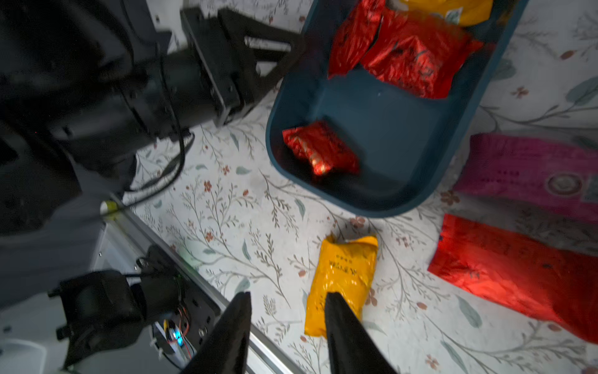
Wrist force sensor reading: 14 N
is the magenta sachet at (530,174) further away than 6.5cm from cam
Reply YES or NO.
YES
please estimate depth for the loose orange sachet at (343,275)
Use a full sentence.
The loose orange sachet at (343,275) is at a depth of 19.9cm.
What's the camera's distance to the large red sachet at (518,269)? Use a full sentence.
The large red sachet at (518,269) is at a depth of 15.7cm.
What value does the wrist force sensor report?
The wrist force sensor reports 14 N.
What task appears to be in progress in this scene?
The robot appears to be sorting coloured packets into or out of a container.
how far away is point (378,269) from the camera in this shot
Use a full sentence.
The distance between the lens and point (378,269) is 22.4cm.
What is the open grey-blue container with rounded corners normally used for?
It is normally used for holding and storing items.
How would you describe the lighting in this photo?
The scene is rather dimly lit, with the dark robot parts showing little detail.
